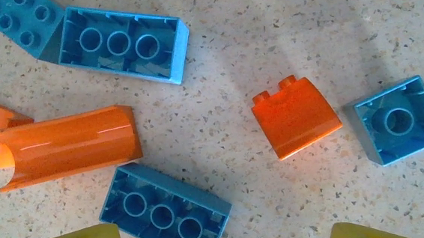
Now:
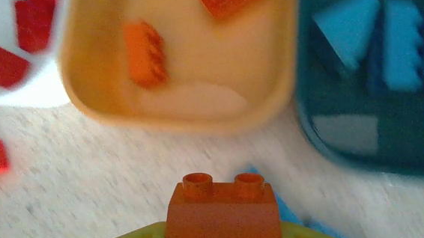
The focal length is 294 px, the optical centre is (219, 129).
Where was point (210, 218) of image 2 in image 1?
moved
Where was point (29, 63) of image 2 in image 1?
out of view
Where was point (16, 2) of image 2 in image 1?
out of view
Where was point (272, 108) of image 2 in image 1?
out of view
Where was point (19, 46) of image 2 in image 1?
out of view
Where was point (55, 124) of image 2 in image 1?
out of view
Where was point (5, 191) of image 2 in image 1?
out of view
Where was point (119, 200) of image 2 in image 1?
out of view
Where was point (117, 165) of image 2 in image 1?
out of view
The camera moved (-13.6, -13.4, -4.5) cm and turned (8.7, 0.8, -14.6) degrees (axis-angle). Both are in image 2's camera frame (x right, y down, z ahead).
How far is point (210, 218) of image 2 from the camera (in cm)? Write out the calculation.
In image 1: it moved, so can't triangulate
Estimated depth ~ 7.7 cm
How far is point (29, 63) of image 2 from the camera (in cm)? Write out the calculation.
In image 1: out of view, so can't triangulate
Estimated depth ~ 27.5 cm
